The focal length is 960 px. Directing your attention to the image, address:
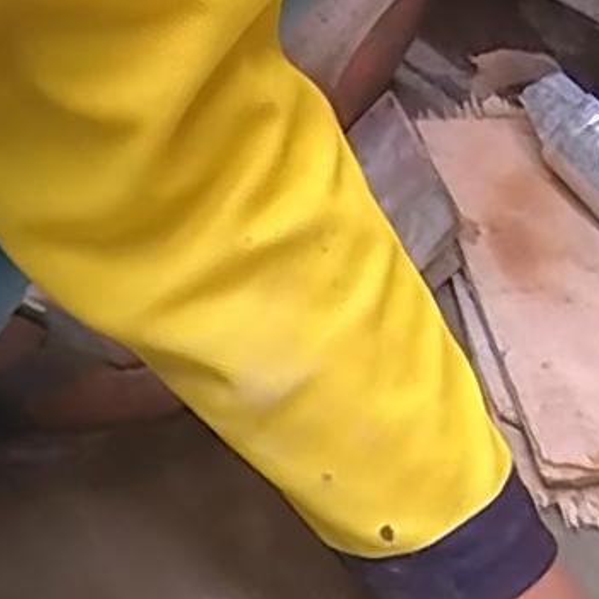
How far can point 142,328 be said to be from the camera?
284 millimetres

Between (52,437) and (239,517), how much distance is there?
11.7 centimetres

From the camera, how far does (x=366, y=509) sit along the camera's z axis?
29.5 centimetres

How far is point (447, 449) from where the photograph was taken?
29.2 centimetres

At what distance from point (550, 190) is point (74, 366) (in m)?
0.379

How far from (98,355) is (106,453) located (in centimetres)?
5.9

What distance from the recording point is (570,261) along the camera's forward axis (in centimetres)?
66.6

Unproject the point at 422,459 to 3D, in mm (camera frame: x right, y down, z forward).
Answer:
(37, 48, 291)

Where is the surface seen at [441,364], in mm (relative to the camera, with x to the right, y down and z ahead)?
(44, 20, 299)

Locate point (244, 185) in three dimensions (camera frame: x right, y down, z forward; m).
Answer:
(-0.015, -0.032, 0.270)

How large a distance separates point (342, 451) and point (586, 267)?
42.4 centimetres

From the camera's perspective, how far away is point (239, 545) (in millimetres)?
527

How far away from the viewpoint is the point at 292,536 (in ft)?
1.753

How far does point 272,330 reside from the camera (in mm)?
283

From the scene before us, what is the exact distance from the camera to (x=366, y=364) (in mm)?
286

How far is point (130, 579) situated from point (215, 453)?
8.4 centimetres

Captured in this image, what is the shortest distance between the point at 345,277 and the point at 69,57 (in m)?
0.100

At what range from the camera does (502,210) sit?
718mm
